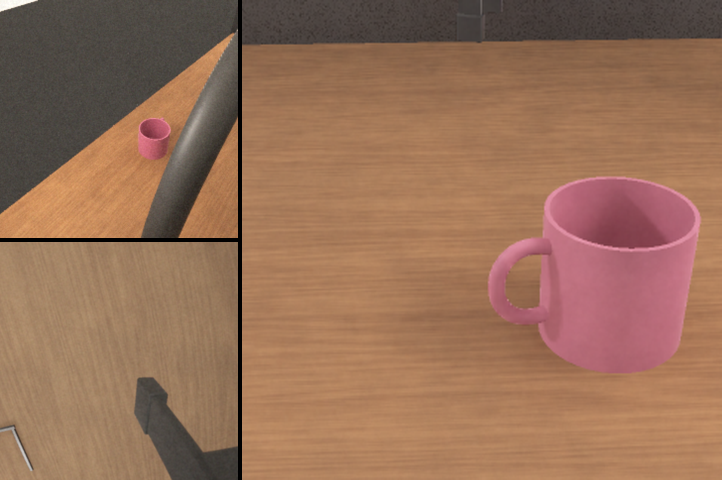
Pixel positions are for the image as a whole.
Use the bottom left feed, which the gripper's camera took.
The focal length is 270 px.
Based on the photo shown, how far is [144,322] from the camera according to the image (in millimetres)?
266

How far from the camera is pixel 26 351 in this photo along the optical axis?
248mm

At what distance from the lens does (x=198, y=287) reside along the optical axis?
0.882 ft

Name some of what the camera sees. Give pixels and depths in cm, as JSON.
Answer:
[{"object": "hex key", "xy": [17, 441], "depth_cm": 26.9}]

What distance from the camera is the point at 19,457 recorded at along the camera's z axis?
28.1 centimetres

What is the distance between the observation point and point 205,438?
33.0cm
